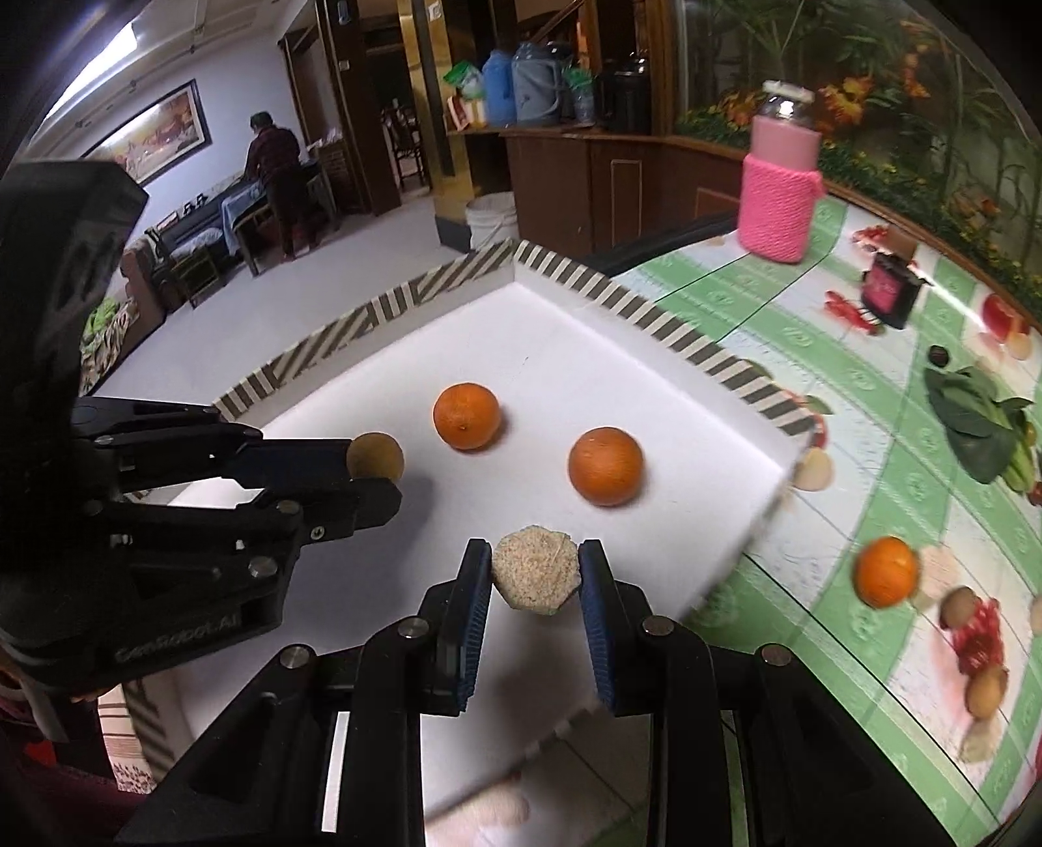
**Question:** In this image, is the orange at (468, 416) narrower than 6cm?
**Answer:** yes

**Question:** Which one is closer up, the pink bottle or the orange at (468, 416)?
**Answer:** the orange

